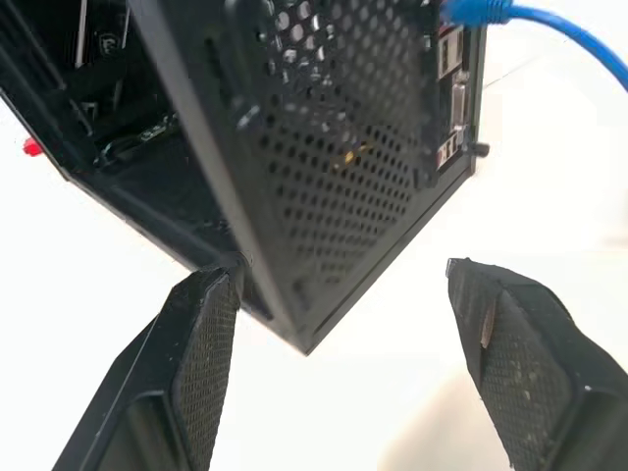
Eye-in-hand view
(1) What is the distance between the camera and the spot at pixel (382, 48)?
Solution: 158mm or so.
(2) What is the distance between the camera and the spot at pixel (251, 235)?
Solution: 141mm or so.
(3) What is the distance between the camera and the spot at pixel (139, 242)?
Solution: 305mm or so.
(4) What is the distance between the camera and the spot at pixel (456, 312)?
Solution: 100mm or so.
(5) What is the distance between the camera and the spot at pixel (307, 405)?
Solution: 188mm or so.
(6) What is the distance between the camera and the spot at pixel (285, 244)?
Solution: 156mm or so.
(7) Does the spot at pixel (214, 43) fall at a range of less than 200mm from the camera?
Solution: yes
